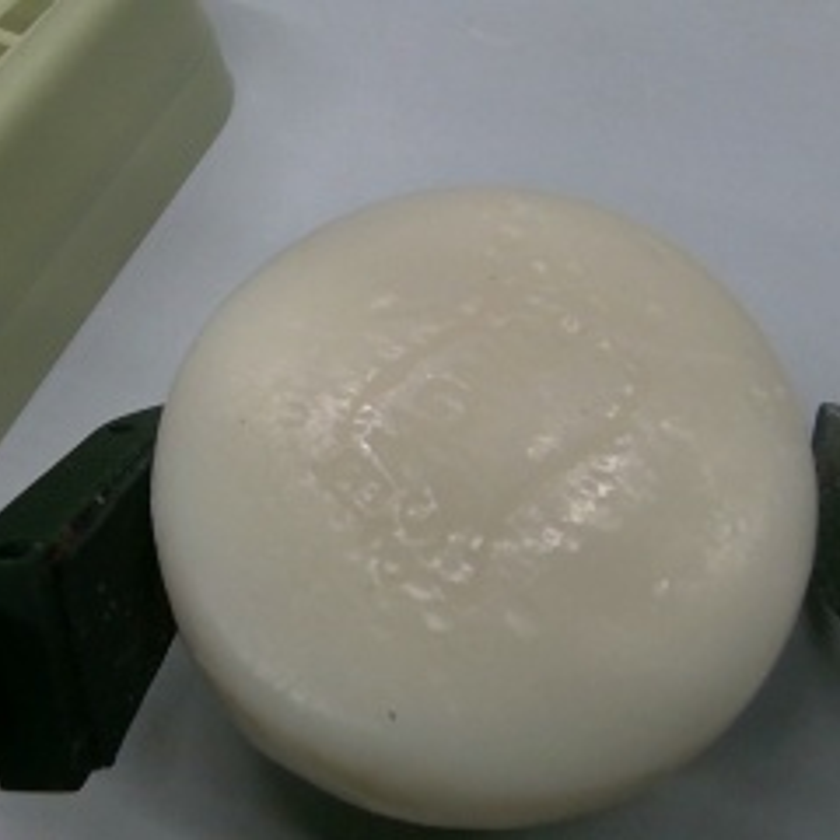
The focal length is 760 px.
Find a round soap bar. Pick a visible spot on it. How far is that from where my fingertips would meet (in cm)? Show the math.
Where the fingertips would meet: pixel (499, 463), depth ≈ 11.2 cm
Round soap bar: pixel (484, 498), depth ≈ 6.7 cm
Ahead = object depth − fingertip depth = 6.7 − 11.2 = -4.5 cm
Right of the fingertips ≈ -0.5 cm
Down from the fingertips ≈ 0.0 cm
Total distance = √(ahead² + right² + down²) = √((-4.5)² + (-0.5)² + 0.0²) = 4.5 cm
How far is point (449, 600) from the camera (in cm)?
6.4
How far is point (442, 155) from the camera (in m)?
0.134
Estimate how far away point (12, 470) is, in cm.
10.7
